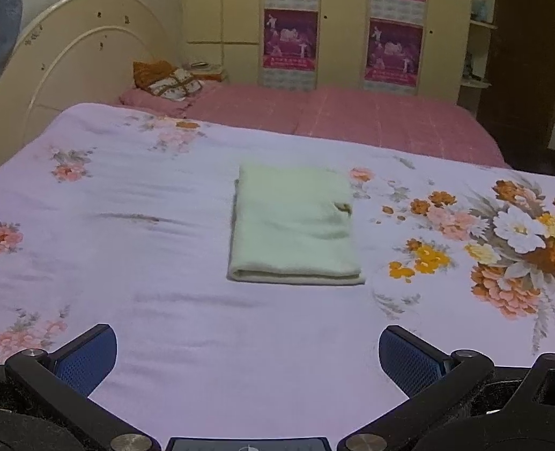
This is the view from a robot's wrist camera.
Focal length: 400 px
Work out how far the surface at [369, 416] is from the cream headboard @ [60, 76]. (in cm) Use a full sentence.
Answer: Taking depth into account, the surface at [369, 416] and the cream headboard @ [60, 76] are 167.9 cm apart.
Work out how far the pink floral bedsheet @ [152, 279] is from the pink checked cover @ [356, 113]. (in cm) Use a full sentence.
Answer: Taking depth into account, the pink floral bedsheet @ [152, 279] and the pink checked cover @ [356, 113] are 164.8 cm apart.
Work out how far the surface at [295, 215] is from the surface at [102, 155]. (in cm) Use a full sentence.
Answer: Taking depth into account, the surface at [295, 215] and the surface at [102, 155] are 45.3 cm apart.
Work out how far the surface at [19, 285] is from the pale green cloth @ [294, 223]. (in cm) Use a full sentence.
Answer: Taking depth into account, the surface at [19, 285] and the pale green cloth @ [294, 223] are 42.5 cm apart.
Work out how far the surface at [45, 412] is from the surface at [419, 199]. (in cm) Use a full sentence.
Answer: Taking depth into account, the surface at [45, 412] and the surface at [419, 199] are 75.8 cm apart.
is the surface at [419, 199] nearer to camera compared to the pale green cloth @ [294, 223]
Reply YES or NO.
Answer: NO
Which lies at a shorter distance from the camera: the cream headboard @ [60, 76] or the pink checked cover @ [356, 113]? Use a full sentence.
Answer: Comparing how far the cream headboard @ [60, 76] and the pink checked cover @ [356, 113] are from the camera, the nearer is the cream headboard.
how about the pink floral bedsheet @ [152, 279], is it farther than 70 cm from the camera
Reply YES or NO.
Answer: NO
